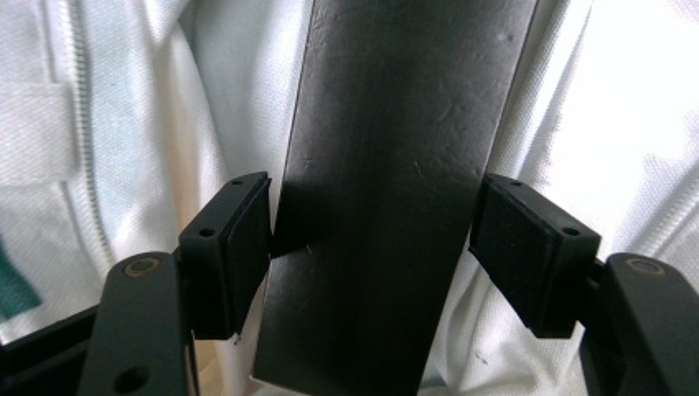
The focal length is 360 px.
0.04 m — is pixel x=417, y=154 closer than that to the camera?
(a) No
(b) Yes
(a) No
Can you estimate how far pixel x=417, y=154 is from the long black cardboard box at pixel x=386, y=182 in meters? A rough figure will do.
0.01 m
Taking depth into account, what's the distance between pixel x=229, y=70 and pixel x=663, y=96?
(a) 0.59 m
(b) 0.30 m
(c) 1.19 m
(d) 0.15 m
(d) 0.15 m
Which is nearest the camera out of pixel x=234, y=132 and pixel x=340, y=212?
(a) pixel x=234, y=132
(b) pixel x=340, y=212
(b) pixel x=340, y=212
How far would I have to move to get from pixel x=340, y=212 to pixel x=279, y=109 in a straight line?
(a) 0.07 m
(b) 0.05 m
(c) 0.10 m
(a) 0.07 m
